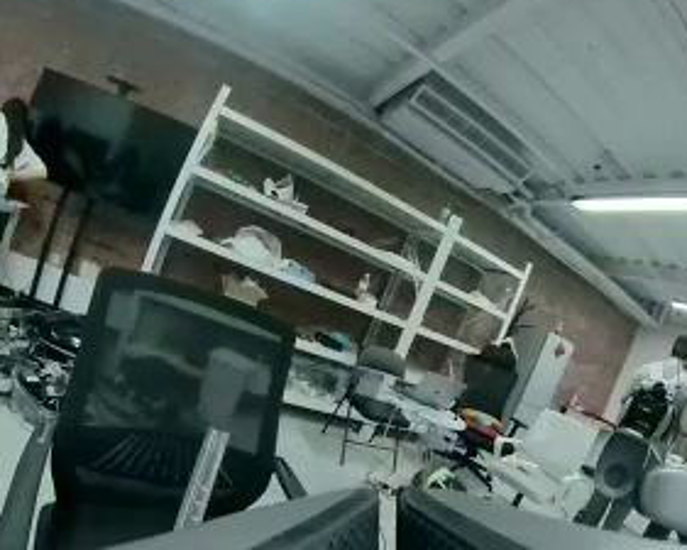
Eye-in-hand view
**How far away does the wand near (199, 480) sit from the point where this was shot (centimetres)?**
44.9cm

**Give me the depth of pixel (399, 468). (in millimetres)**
2606mm

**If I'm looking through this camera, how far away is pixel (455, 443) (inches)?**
127.7in

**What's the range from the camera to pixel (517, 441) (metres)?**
2.570m

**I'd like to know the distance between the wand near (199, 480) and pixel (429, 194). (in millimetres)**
3699mm

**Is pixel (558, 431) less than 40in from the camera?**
No

